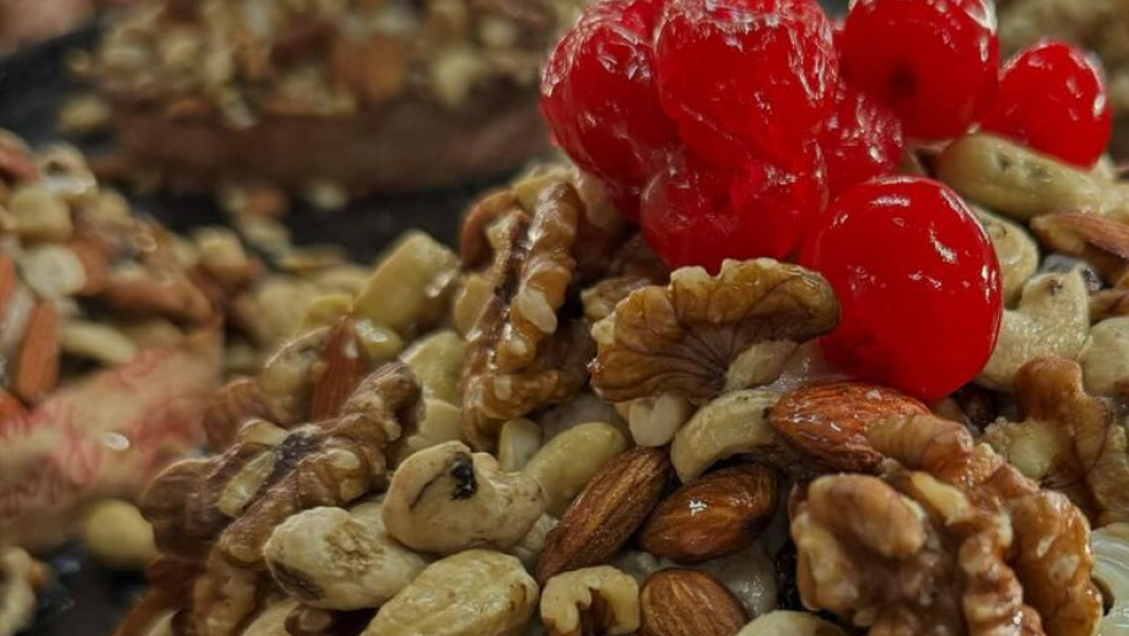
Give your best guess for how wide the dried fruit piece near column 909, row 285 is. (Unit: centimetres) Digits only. 2.2
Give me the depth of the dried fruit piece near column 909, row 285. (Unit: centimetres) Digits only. 27.6
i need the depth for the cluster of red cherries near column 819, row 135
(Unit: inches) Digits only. 11.7
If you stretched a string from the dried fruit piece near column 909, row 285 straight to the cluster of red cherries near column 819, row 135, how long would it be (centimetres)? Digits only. 2.9
